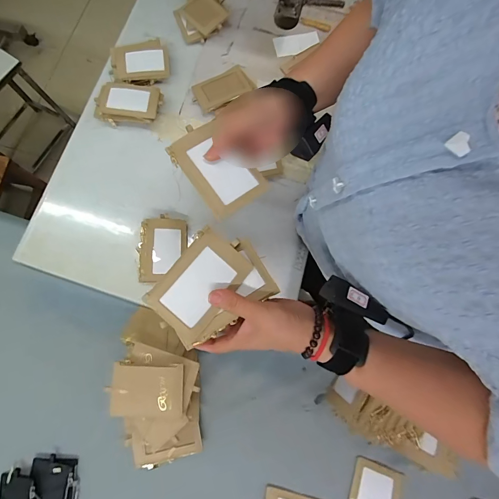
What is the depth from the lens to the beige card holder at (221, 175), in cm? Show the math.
Edge pixels: (188, 130), (245, 204)
Real span across the view: about 10.9 cm
Span in the image = sqrt((245 - 188)^2 + (204 - 130)^2) = 93 px
Focal length: about 310 px
Depth = focal length * real span / span in the image = 310 * 10.9 / 93 = 36.3 cm
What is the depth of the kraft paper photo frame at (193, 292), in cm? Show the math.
Edge pixels: (236, 249), (169, 325)
Real span across the view: about 11.4 cm
Span in the image = sqrt((236 - 169)^2 + (325 - 249)^2) = 101 px
Depth = focal length * real span / span in the image = 310 * 11.4 / 101 = 35.0 cm
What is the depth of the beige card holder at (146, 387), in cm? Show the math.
Edge pixels: (109, 390), (183, 390)
Real span across the view: about 11.3 cm
Span in the image = 183 - 109 = 74 px
Depth = focal length * real span / span in the image = 310 * 11.3 / 74 = 47.3 cm
